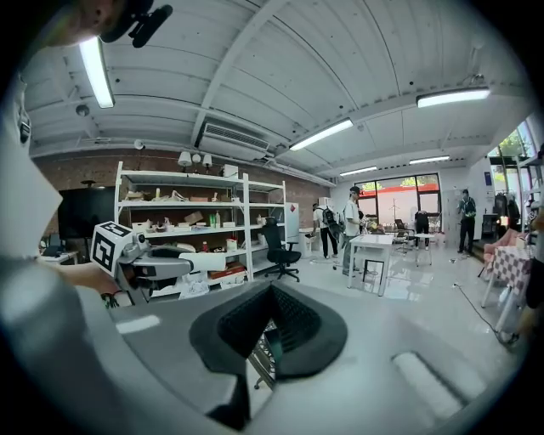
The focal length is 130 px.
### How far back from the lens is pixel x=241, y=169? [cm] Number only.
289

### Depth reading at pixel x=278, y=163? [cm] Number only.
307

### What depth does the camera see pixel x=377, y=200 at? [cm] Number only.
428

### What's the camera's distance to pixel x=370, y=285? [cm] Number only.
165

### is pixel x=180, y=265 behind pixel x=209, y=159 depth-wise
No

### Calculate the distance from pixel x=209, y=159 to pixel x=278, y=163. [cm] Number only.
172

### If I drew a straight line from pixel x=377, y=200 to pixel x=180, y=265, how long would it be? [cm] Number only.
607

